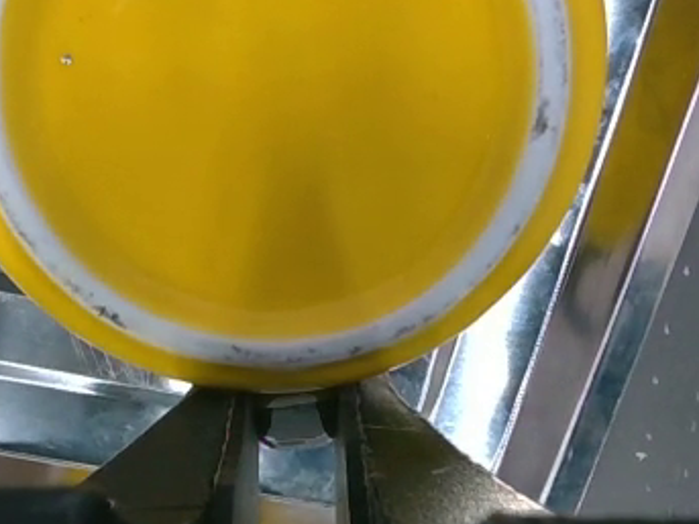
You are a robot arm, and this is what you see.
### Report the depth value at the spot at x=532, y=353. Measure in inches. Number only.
7.9

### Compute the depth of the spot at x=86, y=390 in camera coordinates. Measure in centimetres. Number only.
19.3

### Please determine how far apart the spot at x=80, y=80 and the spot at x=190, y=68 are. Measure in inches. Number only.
0.5

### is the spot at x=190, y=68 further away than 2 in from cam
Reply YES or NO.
YES

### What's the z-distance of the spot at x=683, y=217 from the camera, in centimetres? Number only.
19.2

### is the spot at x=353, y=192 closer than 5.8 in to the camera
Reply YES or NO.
YES

